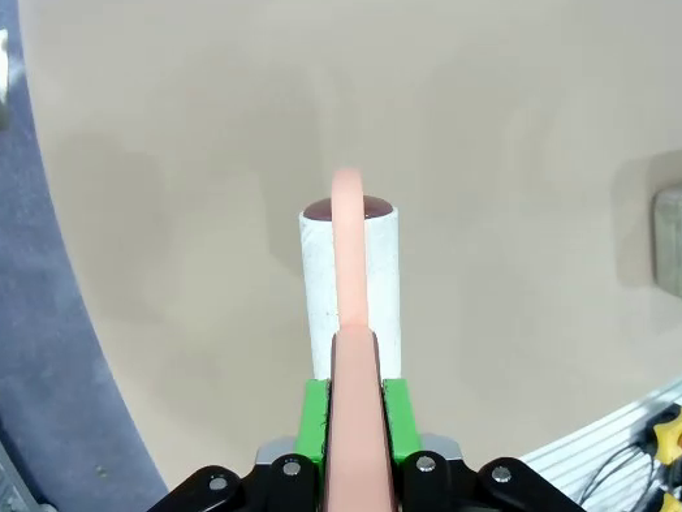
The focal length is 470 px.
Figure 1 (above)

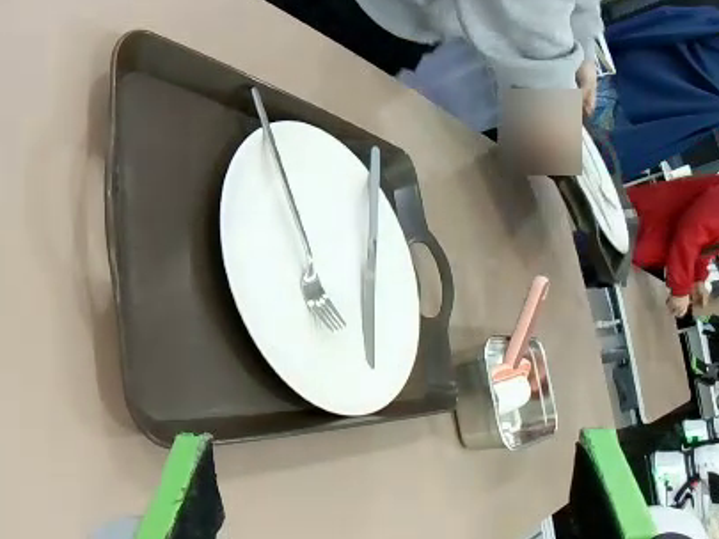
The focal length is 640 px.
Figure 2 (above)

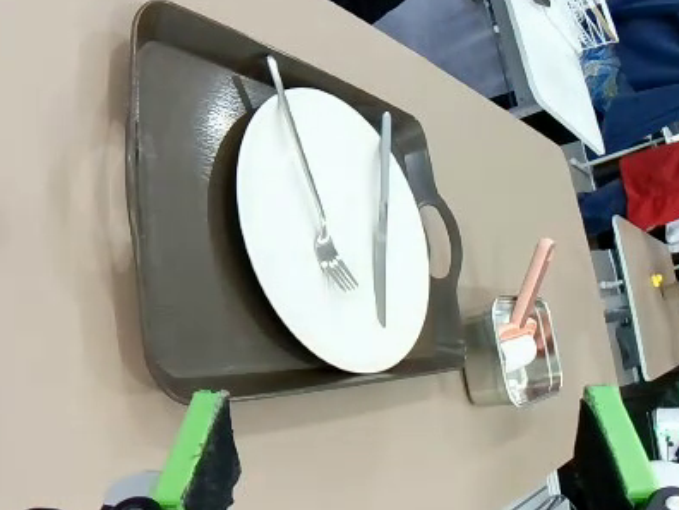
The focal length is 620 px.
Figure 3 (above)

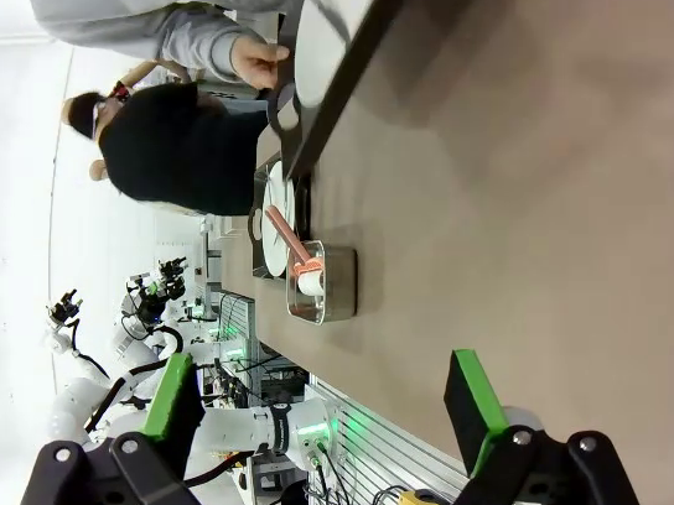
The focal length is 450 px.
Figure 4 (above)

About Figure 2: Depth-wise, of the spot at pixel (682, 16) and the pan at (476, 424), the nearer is the pan at (476, 424).
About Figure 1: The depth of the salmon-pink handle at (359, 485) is 9.9 cm.
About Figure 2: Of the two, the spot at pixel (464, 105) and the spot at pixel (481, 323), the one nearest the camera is the spot at pixel (481, 323).
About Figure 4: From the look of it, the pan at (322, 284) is 68.4 cm from the camera.
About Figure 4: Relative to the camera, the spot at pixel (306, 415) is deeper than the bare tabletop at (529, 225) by 73.0 cm.
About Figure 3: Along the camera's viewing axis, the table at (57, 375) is 32.9 cm out.
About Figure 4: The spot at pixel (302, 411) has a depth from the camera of 109.8 cm.
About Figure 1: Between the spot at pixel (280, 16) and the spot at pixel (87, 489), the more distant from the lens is the spot at pixel (87, 489).
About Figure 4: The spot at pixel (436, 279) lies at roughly 48.5 cm from the camera.
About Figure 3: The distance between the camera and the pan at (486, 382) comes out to 65.9 cm.
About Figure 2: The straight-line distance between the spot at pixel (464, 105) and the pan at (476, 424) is 272.7 cm.
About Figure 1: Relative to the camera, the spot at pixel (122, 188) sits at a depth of 32.3 cm.
